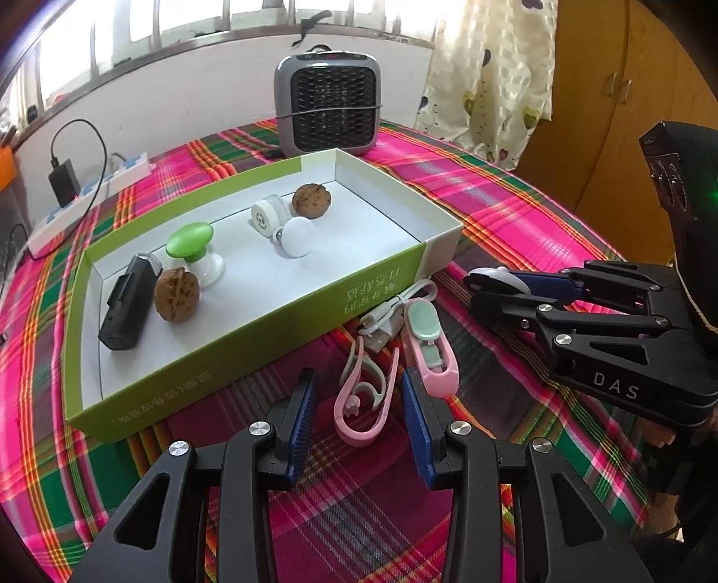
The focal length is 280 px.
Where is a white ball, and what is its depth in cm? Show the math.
Pixel: (296, 236)
Edge pixels: (295, 258), (298, 216)
Apparent size = √((298 - 295)² + (258 - 216)²) = 42 px
Actual size ≈ 2.6 cm
Distance from the camera = focal length × actual size / apparent size = 280 × 2.6 / 42 = 17.3 cm
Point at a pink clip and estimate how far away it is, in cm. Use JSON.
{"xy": [364, 404], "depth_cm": 12.2}
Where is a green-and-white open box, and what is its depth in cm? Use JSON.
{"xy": [269, 314], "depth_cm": 10.5}
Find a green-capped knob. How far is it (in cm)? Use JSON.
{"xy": [191, 245], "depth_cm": 13.8}
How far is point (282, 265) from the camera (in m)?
0.172
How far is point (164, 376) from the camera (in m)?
0.087
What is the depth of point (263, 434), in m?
0.073
